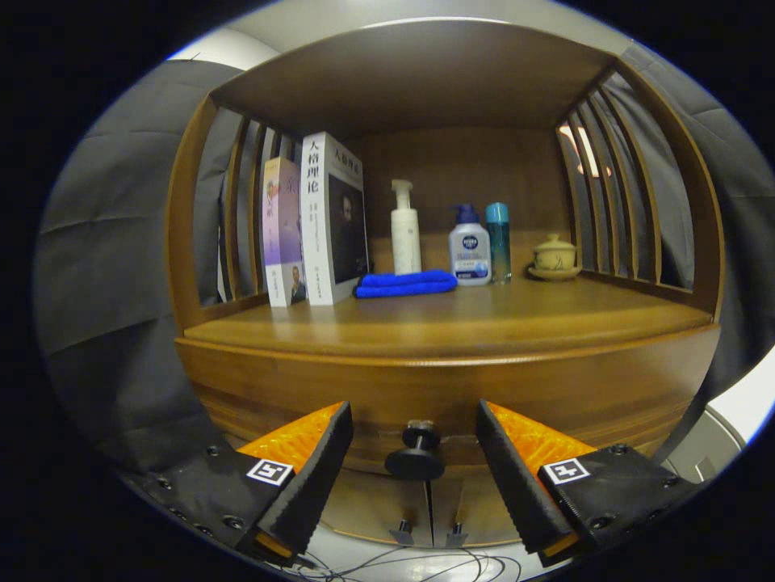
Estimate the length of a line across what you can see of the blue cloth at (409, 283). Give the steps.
Real span ≈ 13.3 cm
Endpoints: (356, 287), (456, 280)
Span in the image = √((456 − 356)² + (287 − 280)²) = 100 px
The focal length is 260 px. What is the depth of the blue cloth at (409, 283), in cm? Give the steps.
Distance = focal length × real span ÷ span in the image = 260 × 13.3 ÷ 100 = 34.6 cm
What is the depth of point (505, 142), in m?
0.423
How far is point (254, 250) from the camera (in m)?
0.331
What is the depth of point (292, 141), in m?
0.393
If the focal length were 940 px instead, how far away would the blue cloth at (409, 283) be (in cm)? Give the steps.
Distance = focal length × real span ÷ span in the image = 940 × 13.3 ÷ 100 = 125.0 cm
